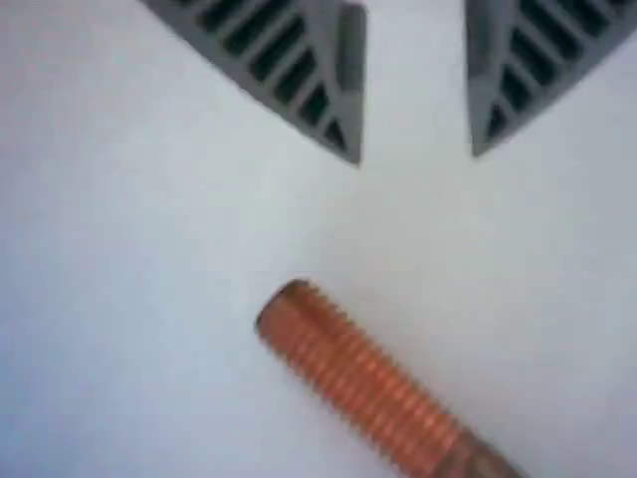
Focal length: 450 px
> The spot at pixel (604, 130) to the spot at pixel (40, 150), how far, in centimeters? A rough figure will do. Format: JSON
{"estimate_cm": 17}
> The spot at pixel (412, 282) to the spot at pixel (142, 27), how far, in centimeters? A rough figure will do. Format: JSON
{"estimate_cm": 11}
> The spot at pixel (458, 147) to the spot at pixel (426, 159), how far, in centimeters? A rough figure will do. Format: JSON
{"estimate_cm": 1}
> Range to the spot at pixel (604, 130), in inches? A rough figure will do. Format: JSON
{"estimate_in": 5}
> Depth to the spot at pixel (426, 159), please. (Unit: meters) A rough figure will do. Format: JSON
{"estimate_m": 0.13}
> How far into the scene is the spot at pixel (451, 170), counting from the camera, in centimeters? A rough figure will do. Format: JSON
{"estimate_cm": 13}
